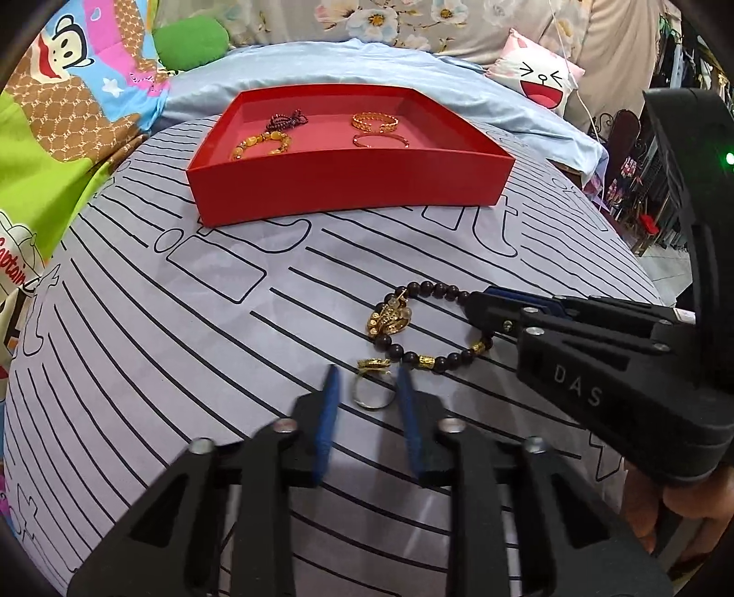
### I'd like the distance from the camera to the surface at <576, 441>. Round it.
4 inches

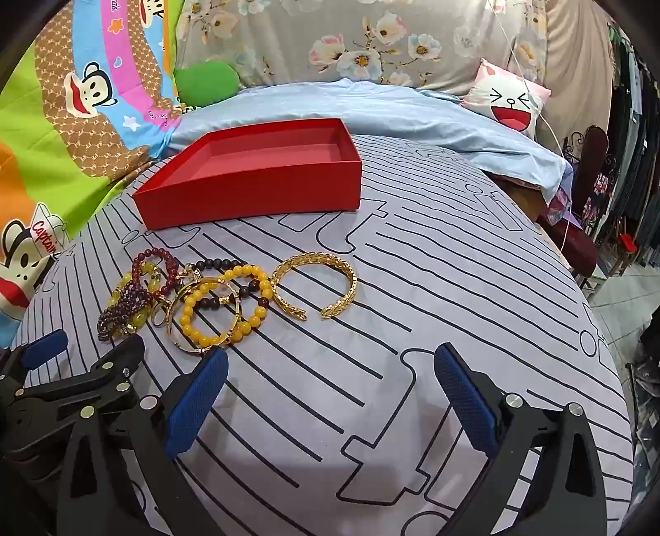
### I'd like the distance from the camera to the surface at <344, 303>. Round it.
6 inches

